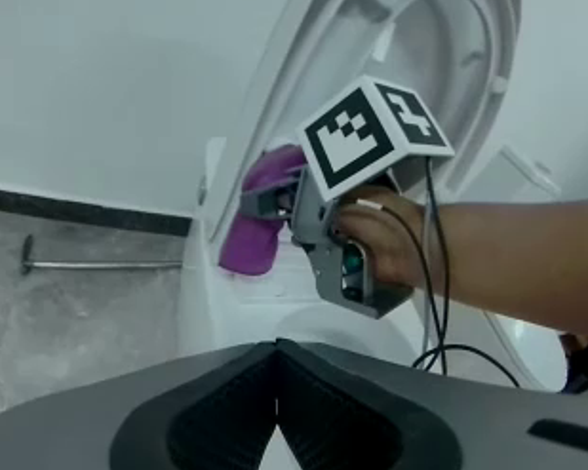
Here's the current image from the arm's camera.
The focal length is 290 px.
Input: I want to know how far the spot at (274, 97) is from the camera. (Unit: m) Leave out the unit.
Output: 0.268
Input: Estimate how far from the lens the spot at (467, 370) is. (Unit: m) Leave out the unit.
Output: 0.710
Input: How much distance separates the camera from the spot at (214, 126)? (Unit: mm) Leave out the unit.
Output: 656
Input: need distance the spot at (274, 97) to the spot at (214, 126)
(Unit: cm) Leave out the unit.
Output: 44.5
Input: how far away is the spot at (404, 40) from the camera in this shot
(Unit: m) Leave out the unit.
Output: 0.323
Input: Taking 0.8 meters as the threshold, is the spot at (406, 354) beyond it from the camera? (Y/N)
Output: N
